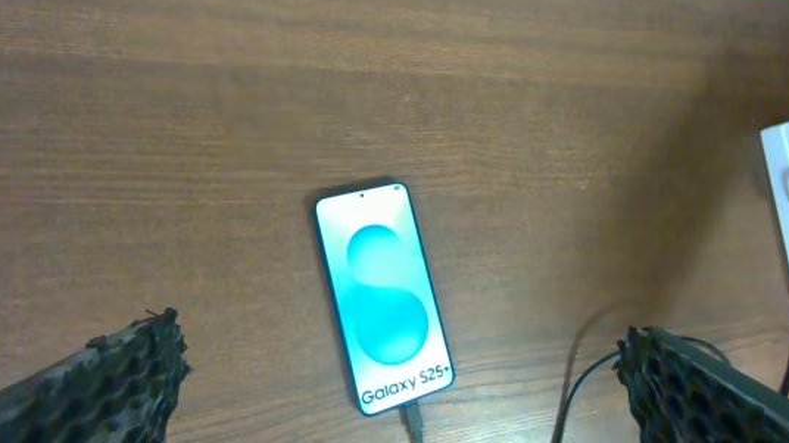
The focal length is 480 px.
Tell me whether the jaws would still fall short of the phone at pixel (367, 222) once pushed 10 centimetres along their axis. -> yep
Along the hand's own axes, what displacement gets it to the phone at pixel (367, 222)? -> 3.3 centimetres to the left, 11.4 centimetres down, 23.5 centimetres forward
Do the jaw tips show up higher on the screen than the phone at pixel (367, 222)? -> nope
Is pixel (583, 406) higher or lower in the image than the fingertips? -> lower
